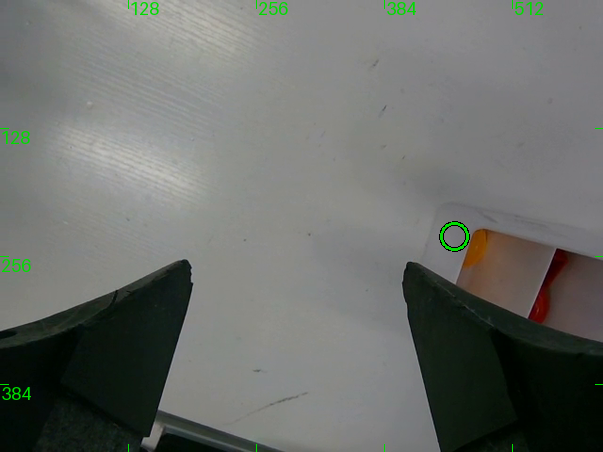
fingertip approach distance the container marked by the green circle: 9.4 centimeters
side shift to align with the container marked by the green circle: 11.5 centimeters to the right
